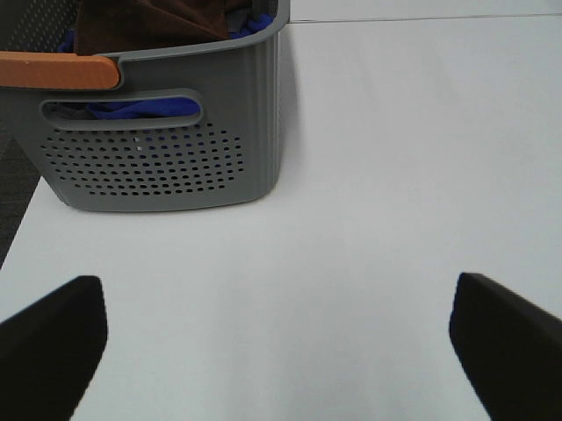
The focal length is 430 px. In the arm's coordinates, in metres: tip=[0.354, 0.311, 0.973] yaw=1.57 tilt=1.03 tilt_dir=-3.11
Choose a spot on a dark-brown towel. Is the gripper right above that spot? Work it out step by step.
Dark-brown towel: pixel (154, 18)
Going straight down, the gripper lands: below the picture
Offset right in the picture ~ -0.122 m
Offset up in the picture ~ 0.340 m
Picture right, in the arm's axes = (cos(yaw), sin(yaw)) = (cos(1.57), sin(1.57)) = (0.001, 1.000)
Picture up, in the arm's axes = (-sin(yaw), cos(yaw)) = (-1.000, 0.001)
Move = offset right * picture right + offset up * picture up = -0.122 * (0.001, 1.000) + 0.340 * (-1.000, 0.001) = (-0.340, -0.122) m
New position = tip + move = (0.354, 0.311) + (-0.340, -0.122) = (0.014, 0.189) m
Distance to move = sqrt((-0.340)**2 + (-0.122)**2) = 0.361 m
Lined up (within 0.02 m)? 0.361 >= 0.02, so no
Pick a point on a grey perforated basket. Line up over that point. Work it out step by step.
Grey perforated basket: pixel (166, 162)
Going straight down, the gripper lands: below the picture
Offset right in the picture ~ -0.103 m
Offset up in the picture ~ 0.205 m
Picture right, in the arm's axes = (cos(yaw), sin(yaw)) = (cos(1.57), sin(1.57)) = (0.001, 1.000)
Picture up, in the arm's axes = (-sin(yaw), cos(yaw)) = (-1.000, 0.001)
Move = offset right * picture right + offset up * picture up = -0.103 * (0.001, 1.000) + 0.205 * (-1.000, 0.001) = (-0.205, -0.103) m
New position = tip + move = (0.354, 0.311) + (-0.205, -0.103) = (0.149, 0.208) m
Distance to move = sqrt((-0.205)**2 + (-0.103)**2) = 0.229 m
Lined up to begin with (within 0.02 m)? 0.229 >= 0.02, so no
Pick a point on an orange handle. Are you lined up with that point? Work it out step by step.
Orange handle: pixel (56, 71)
Going straight down, the gripper lands: below the picture
Offset right in the picture ~ -0.150 m
Offset up in the picture ~ 0.194 m
Picture right, in the arm's axes = (cos(yaw), sin(yaw)) = (cos(1.57), sin(1.57)) = (0.001, 1.000)
Picture up, in the arm's axes = (-sin(yaw), cos(yaw)) = (-1.000, 0.001)
Move = offset right * picture right + offset up * picture up = -0.150 * (0.001, 1.000) + 0.194 * (-1.000, 0.001) = (-0.194, -0.150) m
New position = tip + move = (0.354, 0.311) + (-0.194, -0.150) = (0.160, 0.161) m
Distance to move = sqrt((-0.194)**2 + (-0.150)**2) = 0.245 m
Lined up (within 0.02 m)? 0.245 >= 0.02, so no
